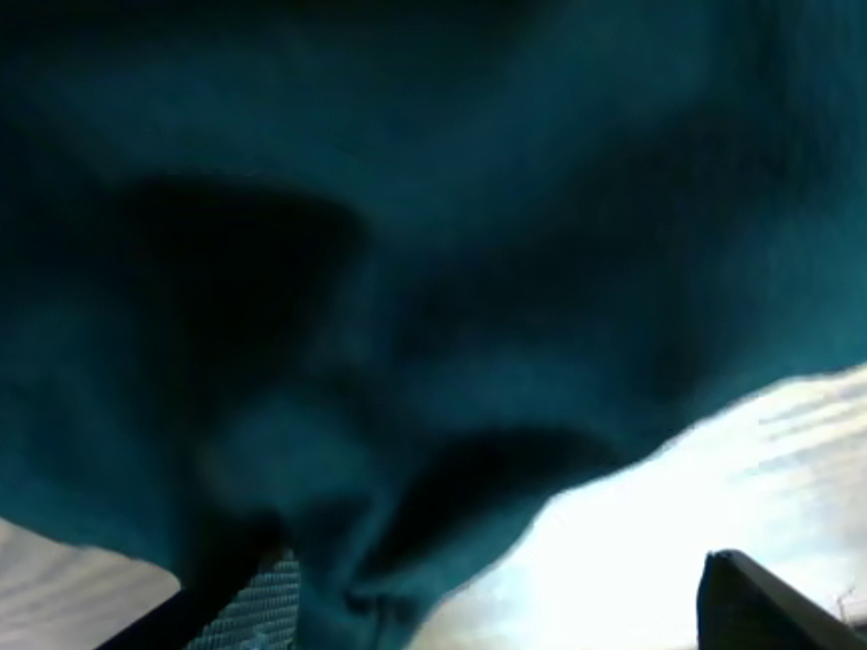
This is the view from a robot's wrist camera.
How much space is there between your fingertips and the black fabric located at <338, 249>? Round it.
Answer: About 2 in.
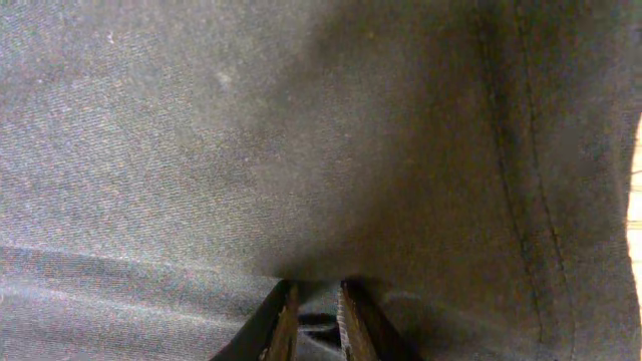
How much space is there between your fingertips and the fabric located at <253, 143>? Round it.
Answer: About 2 in.
